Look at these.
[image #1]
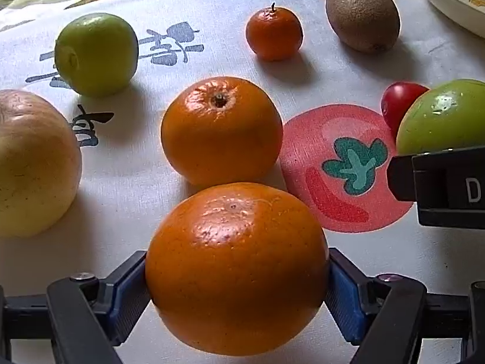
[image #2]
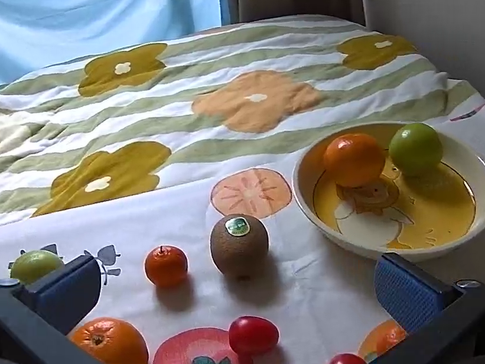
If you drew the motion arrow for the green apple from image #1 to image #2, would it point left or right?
Right
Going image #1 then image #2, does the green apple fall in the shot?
Yes
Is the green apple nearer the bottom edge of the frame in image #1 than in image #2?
No
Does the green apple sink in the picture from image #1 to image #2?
Yes
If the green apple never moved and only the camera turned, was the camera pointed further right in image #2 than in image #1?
No
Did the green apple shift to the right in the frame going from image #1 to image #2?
Yes
